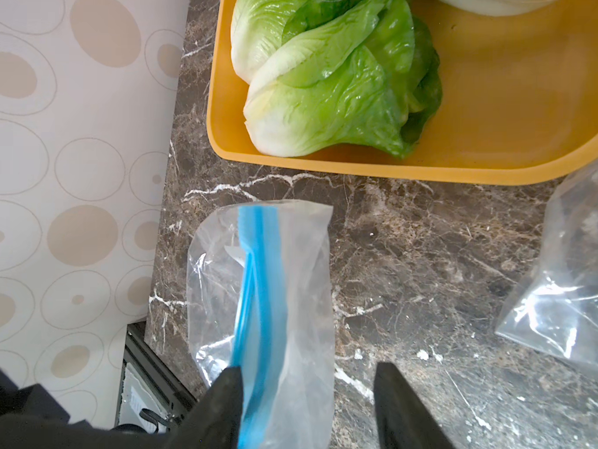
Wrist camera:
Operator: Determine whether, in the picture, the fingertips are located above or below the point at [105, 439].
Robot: above
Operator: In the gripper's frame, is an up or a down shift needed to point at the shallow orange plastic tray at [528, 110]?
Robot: up
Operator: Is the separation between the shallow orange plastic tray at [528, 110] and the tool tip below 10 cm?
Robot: no
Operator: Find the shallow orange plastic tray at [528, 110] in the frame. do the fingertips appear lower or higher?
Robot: lower
